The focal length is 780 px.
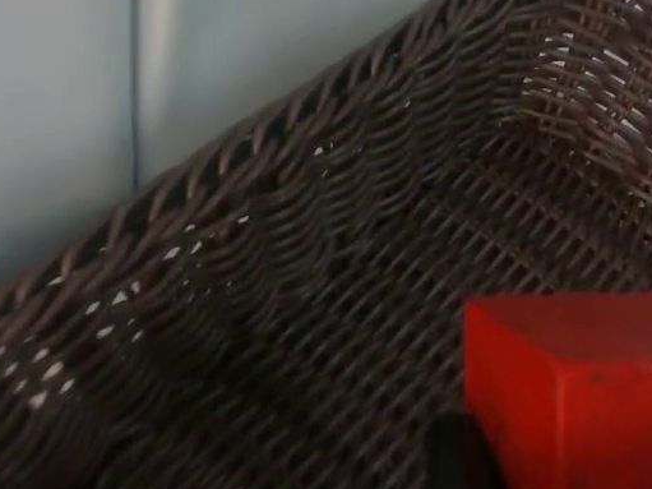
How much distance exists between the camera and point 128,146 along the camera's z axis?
0.27 metres

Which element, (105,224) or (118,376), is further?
(118,376)

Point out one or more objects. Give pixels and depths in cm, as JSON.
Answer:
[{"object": "red cube", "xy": [611, 411], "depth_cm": 8.0}]

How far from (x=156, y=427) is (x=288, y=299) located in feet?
0.18

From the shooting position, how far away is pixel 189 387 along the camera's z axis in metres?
0.23

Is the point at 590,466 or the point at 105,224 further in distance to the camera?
the point at 105,224

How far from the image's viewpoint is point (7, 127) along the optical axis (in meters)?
0.23

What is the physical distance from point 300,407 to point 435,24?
12.4cm

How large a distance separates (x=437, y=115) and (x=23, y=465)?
0.16 meters

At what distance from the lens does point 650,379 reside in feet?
0.26

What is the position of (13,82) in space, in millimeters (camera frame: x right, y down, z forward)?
(-87, -45, 220)

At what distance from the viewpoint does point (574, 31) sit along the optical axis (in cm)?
28.4

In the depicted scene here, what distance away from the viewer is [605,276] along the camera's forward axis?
277mm

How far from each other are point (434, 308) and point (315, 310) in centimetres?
4.0

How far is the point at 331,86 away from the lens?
22.0cm

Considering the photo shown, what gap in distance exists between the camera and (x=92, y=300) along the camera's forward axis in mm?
184

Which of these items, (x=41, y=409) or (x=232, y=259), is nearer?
(x=41, y=409)

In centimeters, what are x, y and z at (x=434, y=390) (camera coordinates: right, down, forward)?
(3.4, 4.6, 24.6)
